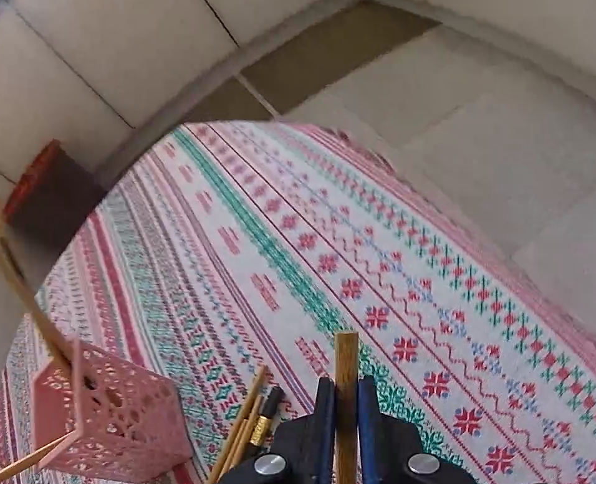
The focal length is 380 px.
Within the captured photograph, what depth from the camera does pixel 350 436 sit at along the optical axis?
106 millimetres

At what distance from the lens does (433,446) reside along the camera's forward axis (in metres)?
0.17

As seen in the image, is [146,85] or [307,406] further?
[146,85]

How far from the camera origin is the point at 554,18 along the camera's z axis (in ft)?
1.47

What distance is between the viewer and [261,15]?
104.6cm

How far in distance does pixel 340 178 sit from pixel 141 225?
248 millimetres

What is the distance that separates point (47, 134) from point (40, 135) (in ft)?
0.08

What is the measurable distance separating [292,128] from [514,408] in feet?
1.09

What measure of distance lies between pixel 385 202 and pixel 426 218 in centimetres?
3.5

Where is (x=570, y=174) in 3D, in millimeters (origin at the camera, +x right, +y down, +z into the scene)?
(414, -121, 482)

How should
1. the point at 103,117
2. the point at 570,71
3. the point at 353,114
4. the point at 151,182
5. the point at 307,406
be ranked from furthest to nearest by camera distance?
the point at 103,117 → the point at 353,114 → the point at 570,71 → the point at 151,182 → the point at 307,406

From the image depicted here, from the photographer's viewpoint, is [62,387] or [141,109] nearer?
[62,387]

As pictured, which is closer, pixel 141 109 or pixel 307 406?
pixel 307 406

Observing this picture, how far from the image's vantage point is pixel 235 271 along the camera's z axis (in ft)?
1.02

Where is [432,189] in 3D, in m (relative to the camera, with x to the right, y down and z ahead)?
(0.214, -0.088, 0.588)

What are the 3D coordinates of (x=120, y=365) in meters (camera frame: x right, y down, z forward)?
(-0.140, 0.089, 0.263)

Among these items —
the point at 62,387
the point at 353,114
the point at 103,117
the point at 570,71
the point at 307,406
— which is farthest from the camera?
the point at 103,117

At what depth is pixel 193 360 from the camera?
286 mm

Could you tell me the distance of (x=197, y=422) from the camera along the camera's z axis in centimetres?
25.5

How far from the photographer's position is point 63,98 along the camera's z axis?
0.95m

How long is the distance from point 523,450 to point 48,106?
51.18 inches

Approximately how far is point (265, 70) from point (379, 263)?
1.02m

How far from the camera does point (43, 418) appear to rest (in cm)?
22.1
